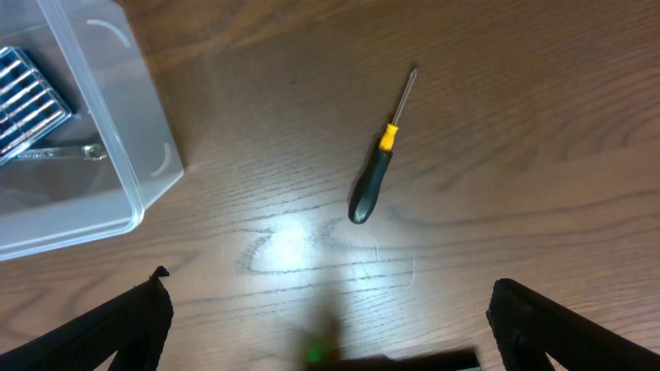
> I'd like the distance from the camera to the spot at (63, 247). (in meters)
It's 0.372m away.
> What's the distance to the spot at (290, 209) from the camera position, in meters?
It's about 0.338m away.
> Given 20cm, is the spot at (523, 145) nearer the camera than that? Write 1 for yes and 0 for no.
0
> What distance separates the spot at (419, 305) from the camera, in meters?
I'd estimate 0.367m.
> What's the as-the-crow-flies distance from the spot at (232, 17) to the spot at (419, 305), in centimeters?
~34.1cm
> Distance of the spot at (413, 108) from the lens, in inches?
That's 11.7in.
